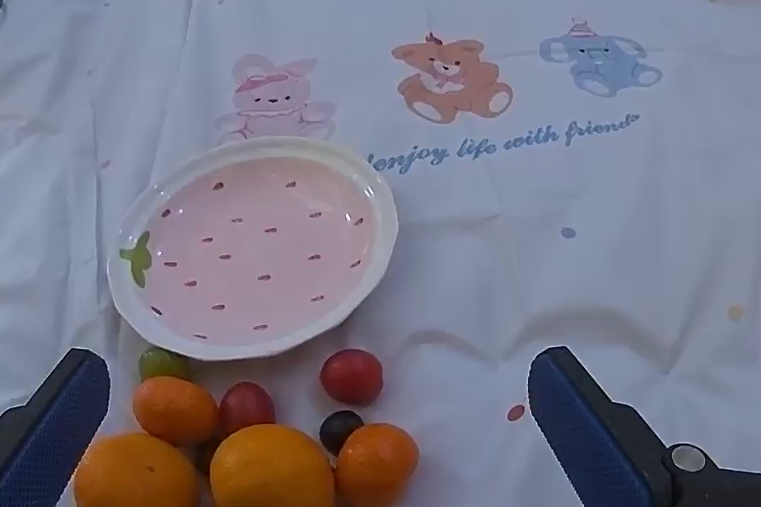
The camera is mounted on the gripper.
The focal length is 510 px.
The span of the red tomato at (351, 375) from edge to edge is 1.3 in.
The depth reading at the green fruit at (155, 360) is 10.8 in.
